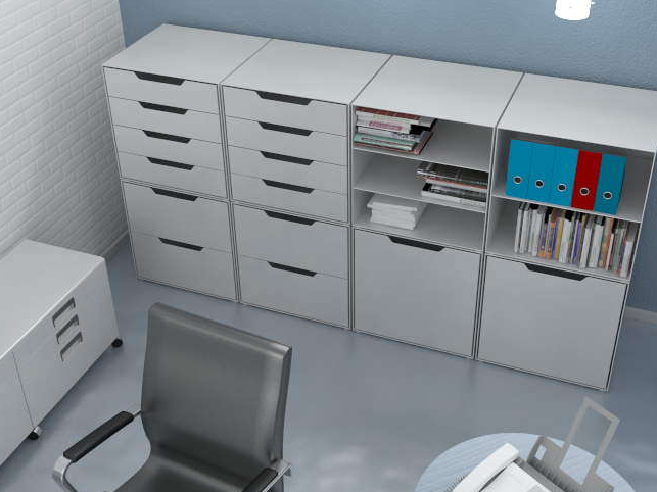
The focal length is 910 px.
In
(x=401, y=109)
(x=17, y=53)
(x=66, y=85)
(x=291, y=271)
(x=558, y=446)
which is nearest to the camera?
(x=558, y=446)

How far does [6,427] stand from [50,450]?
0.75ft

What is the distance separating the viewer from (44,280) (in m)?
3.73

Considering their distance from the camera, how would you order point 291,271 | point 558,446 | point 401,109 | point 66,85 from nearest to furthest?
point 558,446
point 401,109
point 66,85
point 291,271

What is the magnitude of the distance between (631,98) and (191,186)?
1.91 metres

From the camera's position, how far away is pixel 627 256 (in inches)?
136

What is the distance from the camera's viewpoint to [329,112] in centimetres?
358

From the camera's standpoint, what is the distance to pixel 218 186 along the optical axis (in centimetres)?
401

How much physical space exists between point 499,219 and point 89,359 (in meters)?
1.85

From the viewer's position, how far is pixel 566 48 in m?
3.65

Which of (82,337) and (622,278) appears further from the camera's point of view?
(82,337)

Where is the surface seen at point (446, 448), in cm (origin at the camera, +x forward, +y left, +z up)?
(357, -46, -79)

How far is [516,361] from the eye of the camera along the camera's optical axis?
3909mm

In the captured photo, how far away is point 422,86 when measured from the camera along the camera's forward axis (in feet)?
12.0

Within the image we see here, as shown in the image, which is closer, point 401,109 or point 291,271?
point 401,109

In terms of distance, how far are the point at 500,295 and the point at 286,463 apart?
1.39 m

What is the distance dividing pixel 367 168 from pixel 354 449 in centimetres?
117

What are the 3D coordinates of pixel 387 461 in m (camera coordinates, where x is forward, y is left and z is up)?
(3.52, -0.23, -0.83)

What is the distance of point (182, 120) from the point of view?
12.8 ft

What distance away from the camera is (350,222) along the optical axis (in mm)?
3854

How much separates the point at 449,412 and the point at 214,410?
129 centimetres

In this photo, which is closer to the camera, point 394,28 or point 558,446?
point 558,446

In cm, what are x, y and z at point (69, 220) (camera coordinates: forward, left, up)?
(435, 124, 12)
